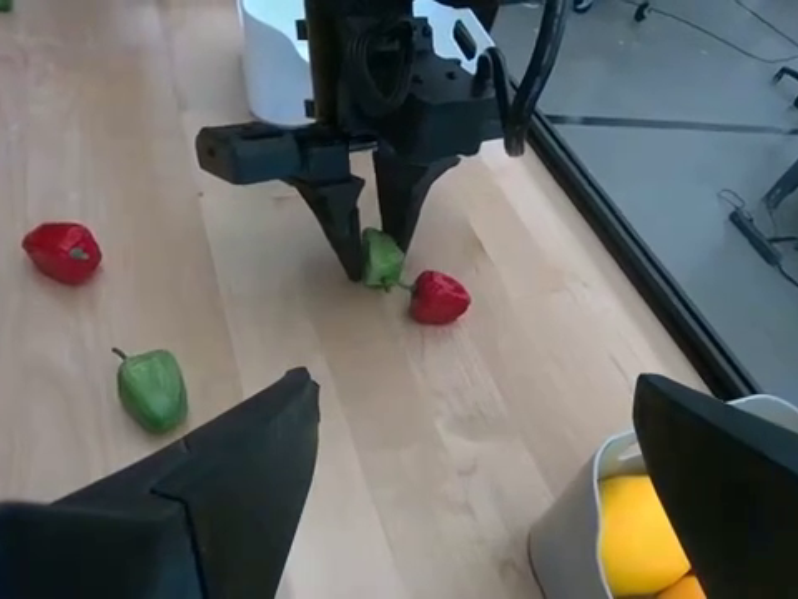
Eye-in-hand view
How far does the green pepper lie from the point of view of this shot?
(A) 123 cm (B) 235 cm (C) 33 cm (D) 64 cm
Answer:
C
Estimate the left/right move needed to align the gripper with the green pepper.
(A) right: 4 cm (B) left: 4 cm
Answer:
B
